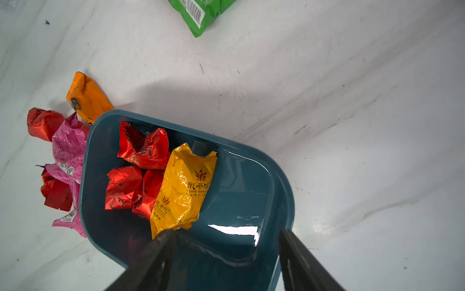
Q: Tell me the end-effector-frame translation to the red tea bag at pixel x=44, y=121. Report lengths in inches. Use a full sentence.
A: I can touch the red tea bag at pixel x=44, y=121 with my fingertips by moving 11.9 inches left, 0.1 inches up and 7.4 inches forward.
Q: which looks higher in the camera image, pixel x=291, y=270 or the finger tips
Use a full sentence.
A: The finger tips are higher in the camera image.
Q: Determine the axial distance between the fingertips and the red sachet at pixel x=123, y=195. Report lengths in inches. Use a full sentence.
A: The remaining forward travel before the fingers are even with the red sachet at pixel x=123, y=195 is 3.5 inches.
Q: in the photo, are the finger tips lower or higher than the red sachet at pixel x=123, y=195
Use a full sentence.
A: In the photo, the finger tips appear lower than the red sachet at pixel x=123, y=195.
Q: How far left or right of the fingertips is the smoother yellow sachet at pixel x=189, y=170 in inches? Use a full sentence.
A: The side offset from the fingertips to the smoother yellow sachet at pixel x=189, y=170 works out to 1.6 inches left.
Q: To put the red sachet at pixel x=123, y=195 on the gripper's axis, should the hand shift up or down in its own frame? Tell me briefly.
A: Move the gripper down.
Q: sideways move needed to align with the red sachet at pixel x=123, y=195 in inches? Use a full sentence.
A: I need to move sideways to line up with the red sachet at pixel x=123, y=195, and the move is 5.0 inches left.
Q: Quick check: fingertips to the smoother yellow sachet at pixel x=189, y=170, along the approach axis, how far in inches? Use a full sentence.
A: Along the gripper's pointing direction, the smoother yellow sachet at pixel x=189, y=170 lies ahead of the fingertips by 3.1 inches.
